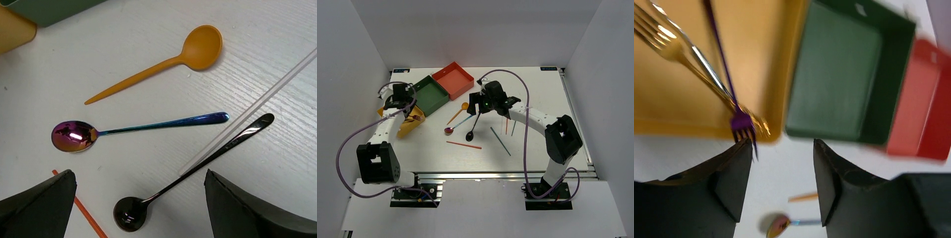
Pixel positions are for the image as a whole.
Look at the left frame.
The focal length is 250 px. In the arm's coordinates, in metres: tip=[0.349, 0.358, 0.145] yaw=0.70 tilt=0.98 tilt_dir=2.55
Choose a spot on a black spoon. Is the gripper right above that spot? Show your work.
Black spoon: pixel (194, 167)
Spot straight below the gripper: (188, 168)
Offset right in the image ≈ 0.006 m
Offset up in the image ≈ 0.001 m
Image right, in the arm's axes = (cos(yaw), sin(yaw)) = (cos(0.70), sin(0.70)) = (0.765, 0.644)
Image up, in the arm's axes = (-sin(yaw), cos(yaw)) = (-0.644, 0.765)
Move = offset right · image right + offset up · image up = 0.006 · (0.765, 0.644) + 0.001 · (-0.644, 0.765) = (0.004, 0.005) m
Goal = tip + move = (0.349, 0.358) + (0.004, 0.005) = (0.353, 0.363) m
Length of the move = √(0.004² + 0.005²) = 0.006 m
Lined up (within 0.02 m)? 0.006 < 0.02, so yes
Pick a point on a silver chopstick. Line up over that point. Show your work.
Silver chopstick: pixel (277, 87)
Spot straight below the gripper: (188, 168)
Offset right in the image ≈ 0.085 m
Offset up in the image ≈ 0.078 m
Image right, in the arm's axes = (cos(yaw), sin(yaw)) = (cos(0.70), sin(0.70)) = (0.765, 0.644)
Image up, in the arm's axes = (-sin(yaw), cos(yaw)) = (-0.644, 0.765)
Move = offset right · image right + offset up · image up = 0.085 · (0.765, 0.644) + 0.078 · (-0.644, 0.765) = (0.015, 0.114) m
Goal = tip + move = (0.349, 0.358) + (0.015, 0.114) = (0.364, 0.472) m
Length of the move = √(0.015² + 0.114²) = 0.115 m
Already lined up (within 0.02 m)? 0.115 ≥ 0.02, so no
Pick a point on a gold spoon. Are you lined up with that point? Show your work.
Gold spoon: pixel (163, 65)
Spot straight below the gripper: (188, 168)
Offset right in the image ≈ -0.027 m
Offset up in the image ≈ 0.111 m
Image right, in the arm's axes = (cos(yaw), sin(yaw)) = (cos(0.70), sin(0.70)) = (0.765, 0.644)
Image up, in the arm's axes = (-sin(yaw), cos(yaw)) = (-0.644, 0.765)
Move = offset right · image right + offset up · image up = -0.027 · (0.765, 0.644) + 0.111 · (-0.644, 0.765) = (-0.092, 0.068) m
Goal = tip + move = (0.349, 0.358) + (-0.092, 0.068) = (0.257, 0.426) m
Length of the move = √((-0.092)² + 0.068²) = 0.114 m
Lined up (within 0.02 m)? 0.114 ≥ 0.02, so no
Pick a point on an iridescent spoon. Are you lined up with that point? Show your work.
Iridescent spoon: pixel (131, 129)
Spot straight below the gripper: (188, 168)
Offset right in the image ≈ -0.068 m
Offset up in the image ≈ 0.044 m
Image right, in the arm's axes = (cos(yaw), sin(yaw)) = (cos(0.70), sin(0.70)) = (0.765, 0.644)
Image up, in the arm's axes = (-sin(yaw), cos(yaw)) = (-0.644, 0.765)
Move = offset right · image right + offset up · image up = -0.068 · (0.765, 0.644) + 0.044 · (-0.644, 0.765) = (-0.080, -0.010) m
Goal = tip + move = (0.349, 0.358) + (-0.080, -0.010) = (0.269, 0.348) m
Length of the move = √((-0.080)² + (-0.010)²) = 0.081 m
Lined up (within 0.02 m)? 0.081 ≥ 0.02, so no
